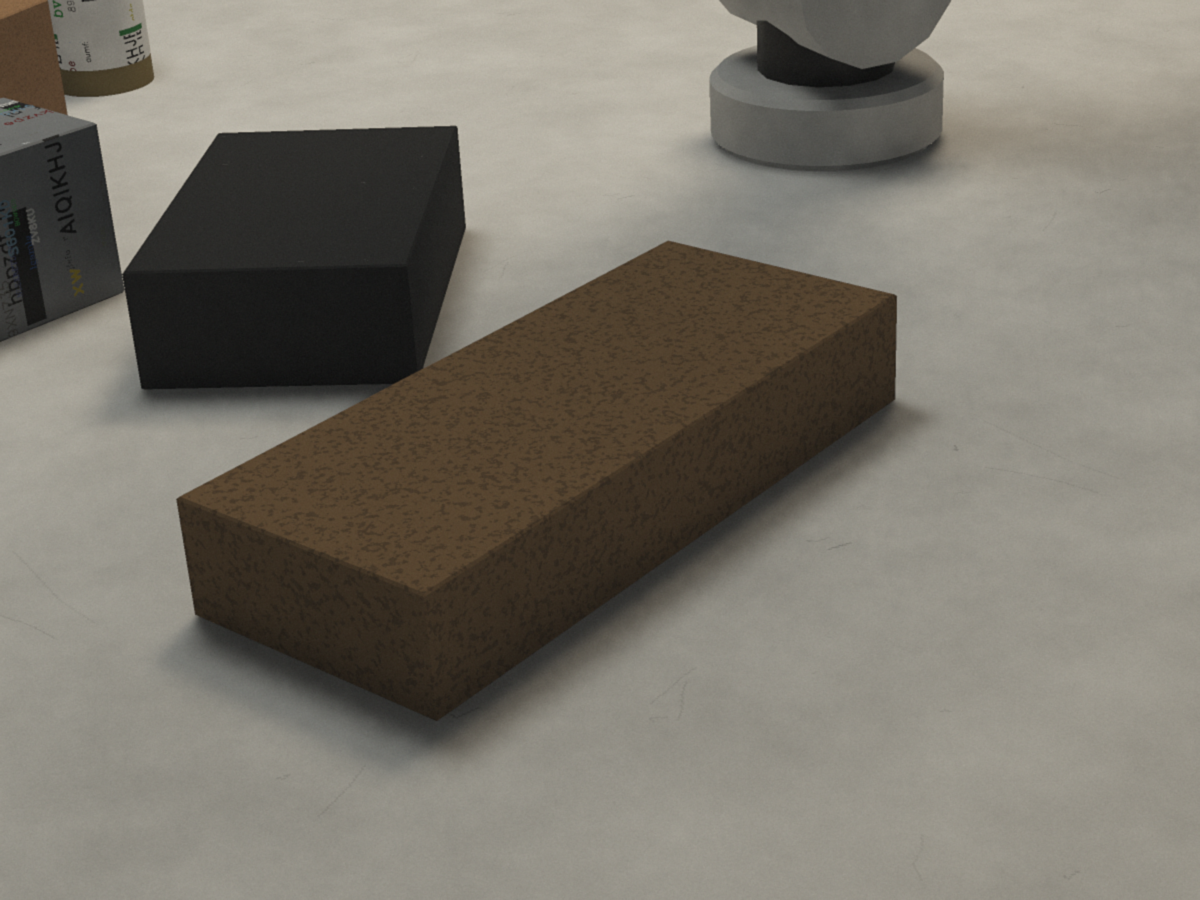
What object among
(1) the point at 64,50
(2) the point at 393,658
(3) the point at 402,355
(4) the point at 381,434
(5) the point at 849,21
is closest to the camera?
(2) the point at 393,658

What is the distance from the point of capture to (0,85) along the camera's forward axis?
0.969m

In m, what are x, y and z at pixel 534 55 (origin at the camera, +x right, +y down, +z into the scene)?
(-0.038, -0.226, 1.174)

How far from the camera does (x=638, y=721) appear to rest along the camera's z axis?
57.7cm

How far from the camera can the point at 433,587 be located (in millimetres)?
565

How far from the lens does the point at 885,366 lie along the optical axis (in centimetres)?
73.8

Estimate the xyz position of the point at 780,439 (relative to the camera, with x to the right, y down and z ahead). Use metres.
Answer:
(0.061, -0.004, 0.693)

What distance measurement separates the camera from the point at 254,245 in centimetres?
78.8

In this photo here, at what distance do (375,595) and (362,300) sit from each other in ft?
0.716

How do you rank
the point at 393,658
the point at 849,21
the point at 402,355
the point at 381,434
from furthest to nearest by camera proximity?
the point at 849,21 > the point at 402,355 > the point at 381,434 > the point at 393,658

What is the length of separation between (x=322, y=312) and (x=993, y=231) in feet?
1.005

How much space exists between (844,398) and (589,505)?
0.143 metres

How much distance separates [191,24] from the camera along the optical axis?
127.2 centimetres

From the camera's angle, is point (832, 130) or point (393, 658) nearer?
point (393, 658)

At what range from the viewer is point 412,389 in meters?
0.680

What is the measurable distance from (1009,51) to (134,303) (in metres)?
0.565

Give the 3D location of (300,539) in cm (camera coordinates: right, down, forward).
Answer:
(-8.7, 2.6, 59.3)

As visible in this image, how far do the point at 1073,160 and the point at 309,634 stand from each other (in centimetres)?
51.9

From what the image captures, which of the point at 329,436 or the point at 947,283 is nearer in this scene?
the point at 329,436

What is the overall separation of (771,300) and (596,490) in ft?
0.487

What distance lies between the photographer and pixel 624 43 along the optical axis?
1187mm

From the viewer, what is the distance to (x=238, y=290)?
77.0 cm
